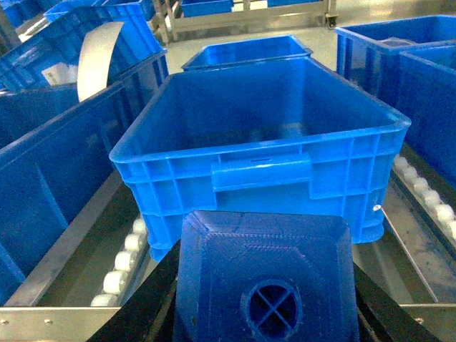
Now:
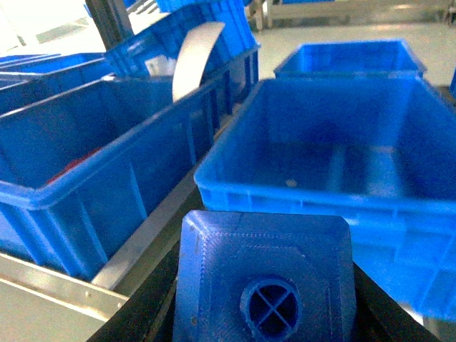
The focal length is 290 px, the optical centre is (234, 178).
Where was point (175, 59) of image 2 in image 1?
[76, 65]
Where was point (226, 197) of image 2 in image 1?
[146, 168]
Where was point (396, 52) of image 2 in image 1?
[288, 45]
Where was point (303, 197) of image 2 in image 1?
[220, 151]
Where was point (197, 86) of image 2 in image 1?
[105, 87]
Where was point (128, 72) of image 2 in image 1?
[23, 85]
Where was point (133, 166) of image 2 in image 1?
[41, 169]
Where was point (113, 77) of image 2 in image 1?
[4, 92]
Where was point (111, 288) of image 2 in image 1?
[33, 305]
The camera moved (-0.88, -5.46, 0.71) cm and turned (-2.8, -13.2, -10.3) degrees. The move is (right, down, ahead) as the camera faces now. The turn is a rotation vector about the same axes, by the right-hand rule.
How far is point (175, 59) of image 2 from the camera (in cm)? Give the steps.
Same point in image 1: (76, 65)
Lens distortion: small
With the camera's turn undone = (76, 65) rotated by (2.8, 13.2, 10.3) degrees = (173, 39)
Shift in y = 39 - 59 = -20 px
Pixels from centre = 39 - 178 = -139 px
Depth = (focal length * move down - pixels from centre * move ahead) / shift = (290 * (-5.46) - (-139) * 0.71) / (-20) = (-1583.4 - (-98.69)) / (-20) = -1484.71 / (-20) = 74.2 cm
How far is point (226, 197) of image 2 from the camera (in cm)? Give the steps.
Same point in image 1: (146, 168)
Lens distortion: small
With the camera's turn undone = (146, 168) rotated by (2.8, 13.2, 10.3) degrees = (219, 145)
Shift in y = 145 - 197 = -52 px
Pixels from centre = 145 - 178 = -33 px
Depth = (focal length * move down - pixels from centre * move ahead) / shift = (290 * (-5.46) - (-33) * 0.71) / (-52) = (-1583.4 - (-23.43)) / (-52) = -1559.97 / (-52) = 30.0 cm
